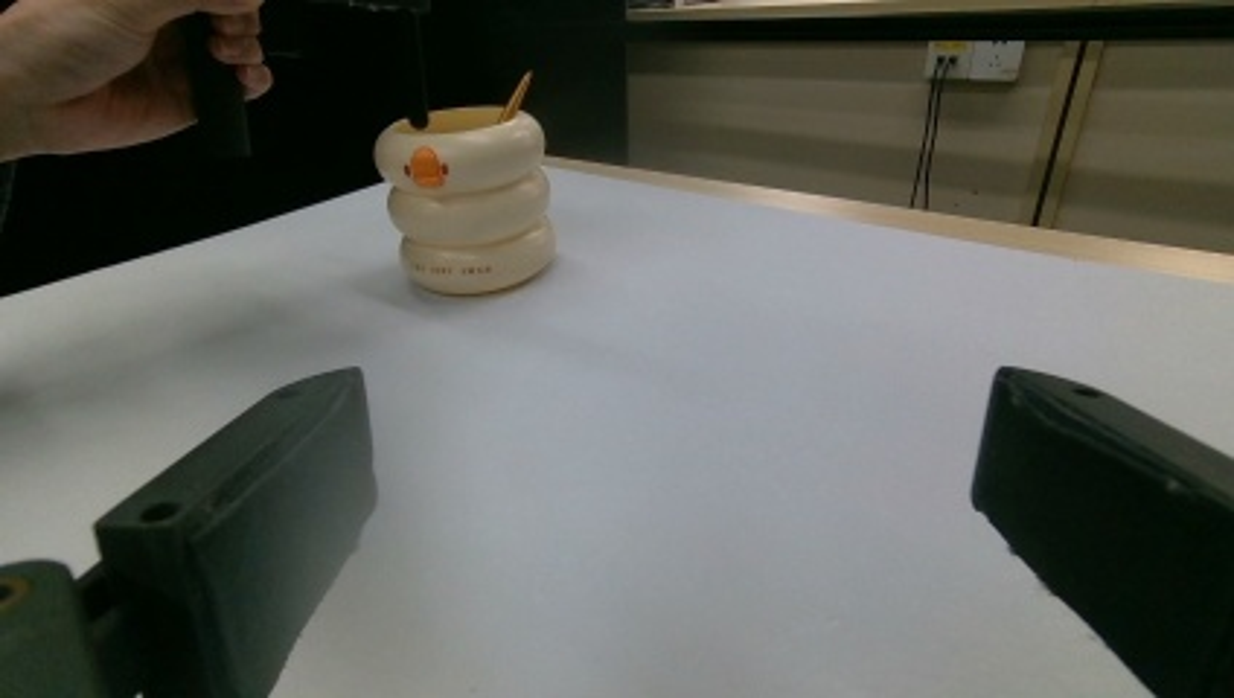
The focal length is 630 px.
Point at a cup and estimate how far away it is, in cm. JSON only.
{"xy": [461, 167], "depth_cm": 35.0}
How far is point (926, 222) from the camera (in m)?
0.499
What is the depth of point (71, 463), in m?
0.284
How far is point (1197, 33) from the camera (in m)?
0.811
